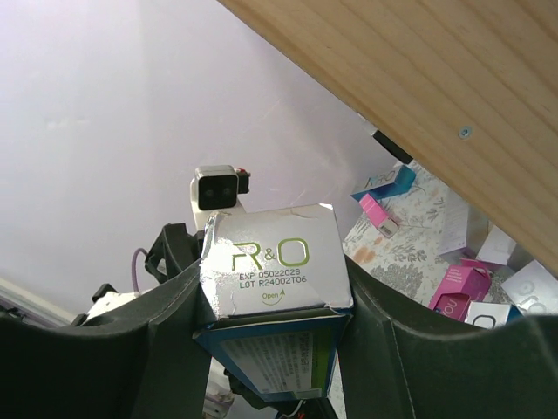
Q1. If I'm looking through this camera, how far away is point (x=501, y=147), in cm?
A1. Roughly 25.5 centimetres.

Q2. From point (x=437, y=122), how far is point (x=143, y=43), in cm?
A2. That's roughly 74.9 centimetres.

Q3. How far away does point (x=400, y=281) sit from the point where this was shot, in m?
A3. Estimated at 0.563 metres.

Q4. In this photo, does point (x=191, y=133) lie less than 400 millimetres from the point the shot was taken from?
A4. No

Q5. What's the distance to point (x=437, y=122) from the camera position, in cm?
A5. I'd say 25.0 centimetres.

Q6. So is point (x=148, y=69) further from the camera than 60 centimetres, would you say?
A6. Yes

